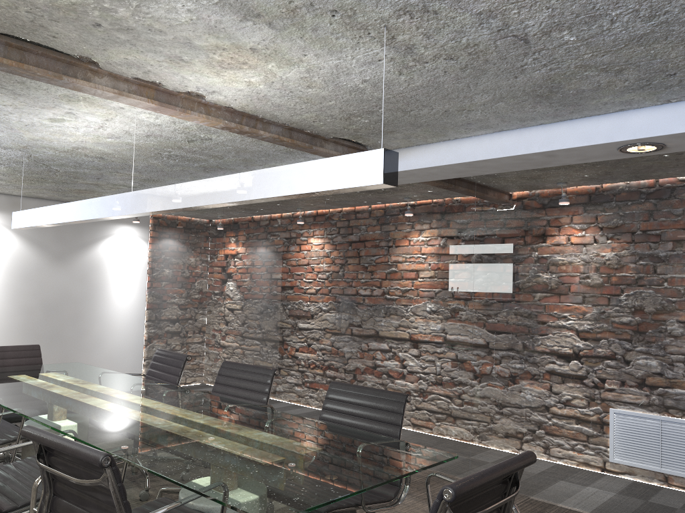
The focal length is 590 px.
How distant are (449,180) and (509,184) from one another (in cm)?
47

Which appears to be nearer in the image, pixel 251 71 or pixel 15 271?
pixel 251 71

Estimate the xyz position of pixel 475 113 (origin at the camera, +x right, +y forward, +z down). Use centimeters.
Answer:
(63, 281, -68)

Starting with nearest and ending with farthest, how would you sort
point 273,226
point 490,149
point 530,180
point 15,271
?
point 490,149
point 530,180
point 273,226
point 15,271

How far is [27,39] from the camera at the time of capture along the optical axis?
211 cm

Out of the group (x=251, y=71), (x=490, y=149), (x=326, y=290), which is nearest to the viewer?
(x=251, y=71)

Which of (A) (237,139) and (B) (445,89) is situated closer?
(B) (445,89)

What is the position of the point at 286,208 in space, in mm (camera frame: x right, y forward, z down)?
(-523, 5555, -454)

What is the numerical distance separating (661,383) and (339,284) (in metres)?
2.54

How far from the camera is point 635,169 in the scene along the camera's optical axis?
3508 millimetres

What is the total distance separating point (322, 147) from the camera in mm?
3312

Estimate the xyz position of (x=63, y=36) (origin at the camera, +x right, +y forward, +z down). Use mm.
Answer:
(-977, 2075, -771)

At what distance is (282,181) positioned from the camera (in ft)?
7.07

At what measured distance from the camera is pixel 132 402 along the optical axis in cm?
290

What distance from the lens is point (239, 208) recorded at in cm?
603

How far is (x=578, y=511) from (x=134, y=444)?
2.73 m

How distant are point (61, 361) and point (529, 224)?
5.12 m

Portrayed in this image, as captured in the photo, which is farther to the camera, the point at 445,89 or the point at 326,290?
the point at 326,290

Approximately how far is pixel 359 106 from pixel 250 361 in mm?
3597

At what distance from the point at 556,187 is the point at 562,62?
5.81ft

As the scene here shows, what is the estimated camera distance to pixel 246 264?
590cm

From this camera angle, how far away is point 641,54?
208 centimetres

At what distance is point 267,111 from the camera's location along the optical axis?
290 centimetres
